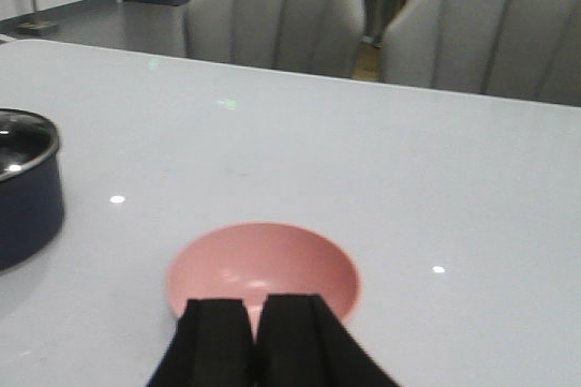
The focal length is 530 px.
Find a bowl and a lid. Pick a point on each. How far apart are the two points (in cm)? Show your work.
Bowl: pixel (247, 261), depth ≈ 42.5 cm
Lid: pixel (3, 143), depth ≈ 45.8 cm
Difference across the image ≈ 23.1 cm
Depth difference = 45.8 - 42.5 = 3.3 cm
Straight-line distance = √(difference across the image² + depth difference²) = √(23.1² + 3.3²) = 23.3 cm
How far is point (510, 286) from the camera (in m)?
0.450
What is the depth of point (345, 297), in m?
0.369
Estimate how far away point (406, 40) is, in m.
1.200
